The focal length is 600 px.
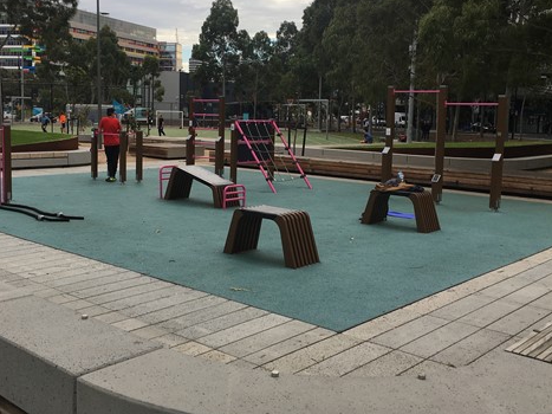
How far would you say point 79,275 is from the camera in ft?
19.5

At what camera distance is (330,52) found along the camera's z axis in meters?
44.1

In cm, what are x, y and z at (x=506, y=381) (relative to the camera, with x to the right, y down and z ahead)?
(114, 86, 310)

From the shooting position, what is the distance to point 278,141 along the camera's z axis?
3254cm

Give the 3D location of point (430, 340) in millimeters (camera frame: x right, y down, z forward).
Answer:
(1122, 964, 4499)

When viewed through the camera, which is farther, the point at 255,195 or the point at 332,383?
the point at 255,195

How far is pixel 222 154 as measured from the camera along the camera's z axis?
14981mm

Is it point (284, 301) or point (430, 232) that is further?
point (430, 232)

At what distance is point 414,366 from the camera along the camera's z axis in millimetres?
4010

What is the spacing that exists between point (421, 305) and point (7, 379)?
344 cm

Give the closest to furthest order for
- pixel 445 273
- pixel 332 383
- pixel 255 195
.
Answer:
1. pixel 332 383
2. pixel 445 273
3. pixel 255 195

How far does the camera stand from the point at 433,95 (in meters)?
35.0

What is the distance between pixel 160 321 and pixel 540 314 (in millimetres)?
3132

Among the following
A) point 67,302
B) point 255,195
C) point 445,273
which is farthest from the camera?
point 255,195

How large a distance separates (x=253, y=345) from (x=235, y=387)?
147cm

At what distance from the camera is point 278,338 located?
4383mm

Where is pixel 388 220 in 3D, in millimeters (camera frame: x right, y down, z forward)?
(1803, 213, 9830)

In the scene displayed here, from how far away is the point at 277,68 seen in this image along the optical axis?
75718 mm

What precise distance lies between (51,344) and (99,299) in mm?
2018

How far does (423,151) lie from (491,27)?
557 cm

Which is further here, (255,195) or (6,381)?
(255,195)

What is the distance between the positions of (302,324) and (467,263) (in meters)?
3.08

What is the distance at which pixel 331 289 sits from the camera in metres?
5.73
